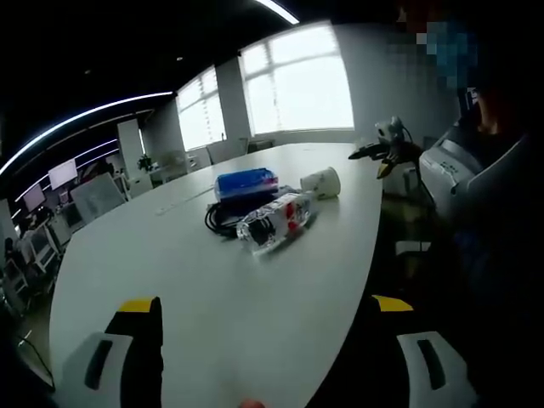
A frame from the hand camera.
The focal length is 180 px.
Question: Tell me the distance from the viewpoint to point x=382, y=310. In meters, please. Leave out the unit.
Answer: 0.069

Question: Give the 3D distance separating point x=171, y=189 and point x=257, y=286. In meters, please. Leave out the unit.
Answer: 0.816

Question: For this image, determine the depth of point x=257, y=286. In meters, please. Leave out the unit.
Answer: 0.214

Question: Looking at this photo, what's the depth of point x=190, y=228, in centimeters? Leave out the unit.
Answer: 38.9

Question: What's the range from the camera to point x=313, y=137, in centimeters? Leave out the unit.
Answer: 239.0

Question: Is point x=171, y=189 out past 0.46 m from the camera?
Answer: yes

